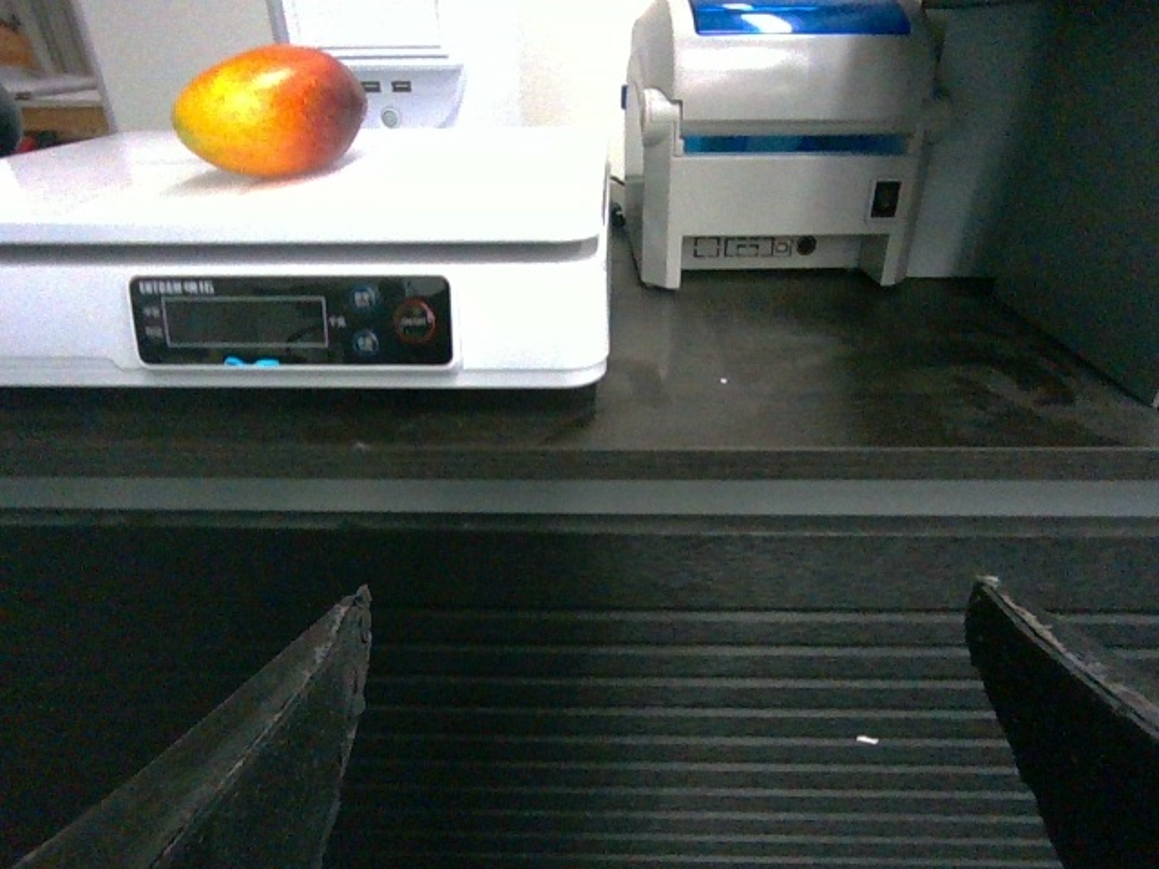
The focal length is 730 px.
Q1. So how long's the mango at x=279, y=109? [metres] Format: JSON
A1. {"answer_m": 0.092}

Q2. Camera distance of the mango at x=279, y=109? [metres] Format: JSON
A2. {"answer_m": 0.332}

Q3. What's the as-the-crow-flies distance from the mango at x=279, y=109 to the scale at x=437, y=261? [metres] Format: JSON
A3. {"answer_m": 0.120}

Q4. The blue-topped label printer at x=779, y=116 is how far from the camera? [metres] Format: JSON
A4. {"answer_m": 0.424}

